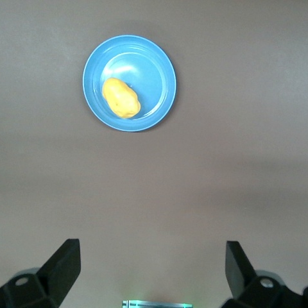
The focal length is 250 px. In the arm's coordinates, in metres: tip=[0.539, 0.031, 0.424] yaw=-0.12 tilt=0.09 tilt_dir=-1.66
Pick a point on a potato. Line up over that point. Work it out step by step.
Potato: pixel (121, 97)
Going straight down, the gripper lands at: (164, 143)
Error right in the image: about -0.084 m
Error up in the image: about 0.104 m
Image right, in the arm's axes = (cos(yaw), sin(yaw)) = (cos(-0.12), sin(-0.12)) = (0.993, -0.120)
Image up, in the arm's axes = (-sin(yaw), cos(yaw)) = (0.120, 0.993)
Move = error right * image right + error up * image up = -0.084 * (0.993, -0.120) + 0.104 * (0.120, 0.993) = (-0.071, 0.113) m
Goal = tip + move = (0.539, 0.031) + (-0.071, 0.113) = (0.468, 0.144) m
Distance to move = sqrt((-0.071)^2 + 0.113^2) = 0.133 m
Lined up already (within 0.02 m)? 0.133 >= 0.02, so no
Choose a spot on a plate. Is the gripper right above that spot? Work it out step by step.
Plate: pixel (155, 74)
Going straight down, the gripper lands at: (164, 143)
Error right in the image: about -0.016 m
Error up in the image: about 0.153 m
Image right, in the arm's axes = (cos(yaw), sin(yaw)) = (cos(-0.12), sin(-0.12)) = (0.993, -0.120)
Image up, in the arm's axes = (-sin(yaw), cos(yaw)) = (0.120, 0.993)
Move = error right * image right + error up * image up = -0.016 * (0.993, -0.120) + 0.153 * (0.120, 0.993) = (0.002, 0.154) m
Goal = tip + move = (0.539, 0.031) + (0.002, 0.154) = (0.541, 0.185) m
Distance to move = sqrt(0.002^2 + 0.154^2) = 0.154 m
Lined up (within 0.02 m)? 0.154 >= 0.02, so no
